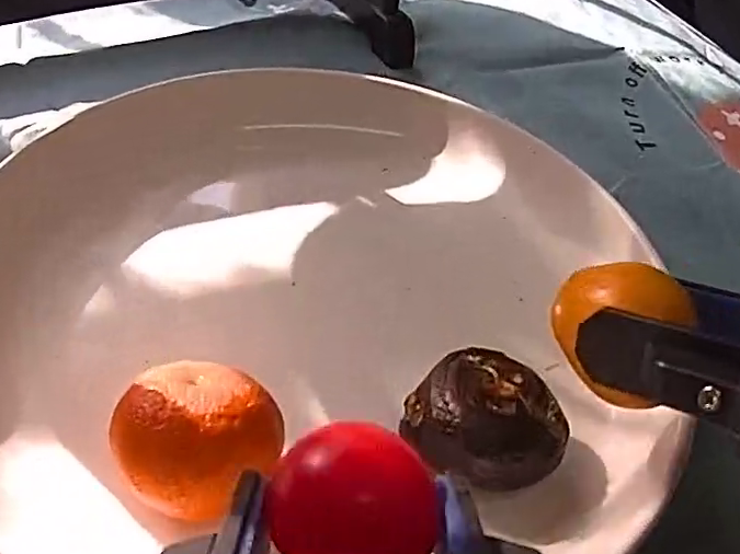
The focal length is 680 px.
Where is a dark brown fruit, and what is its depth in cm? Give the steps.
Location: (486, 419)
Edge pixels: (429, 372), (548, 474)
Span in pixels = √((548 − 429)² + (474 − 372)²) = 157 px
Physical span ≈ 4.5 cm
Depth = focal length × physical span / span in pixels = 680 × 4.5 / 157 = 19.5 cm
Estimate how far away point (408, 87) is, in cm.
29.9
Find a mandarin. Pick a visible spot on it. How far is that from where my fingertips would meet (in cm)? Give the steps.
Where the fingertips would meet: pixel (348, 492), depth ≈ 13.1 cm
Mandarin: pixel (193, 425), depth ≈ 15.6 cm
Ahead = object depth − fingertip depth = 15.6 − 13.1 = 2.5 cm
Right of the fingertips ≈ -3.7 cm
Down from the fingertips ≈ -0.9 cm
Distance = √(ahead² + right² + down²) = √(2.5² + (-3.7)² + (-0.9)²) = 4.6 cm
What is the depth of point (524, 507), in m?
0.188
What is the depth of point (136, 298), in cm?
23.2
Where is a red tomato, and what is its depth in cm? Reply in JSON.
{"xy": [351, 499], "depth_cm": 11.0}
